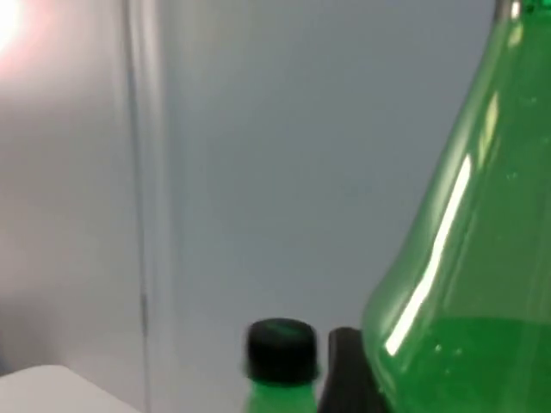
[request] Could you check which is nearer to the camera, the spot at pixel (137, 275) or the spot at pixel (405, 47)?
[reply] spot at pixel (405, 47)
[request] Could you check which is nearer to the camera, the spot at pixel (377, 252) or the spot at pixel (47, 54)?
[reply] spot at pixel (377, 252)
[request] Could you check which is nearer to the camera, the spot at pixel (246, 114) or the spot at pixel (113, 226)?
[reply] spot at pixel (246, 114)
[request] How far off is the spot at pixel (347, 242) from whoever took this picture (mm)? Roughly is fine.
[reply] 354
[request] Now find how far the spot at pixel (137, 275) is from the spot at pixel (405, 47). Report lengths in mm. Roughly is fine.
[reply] 352
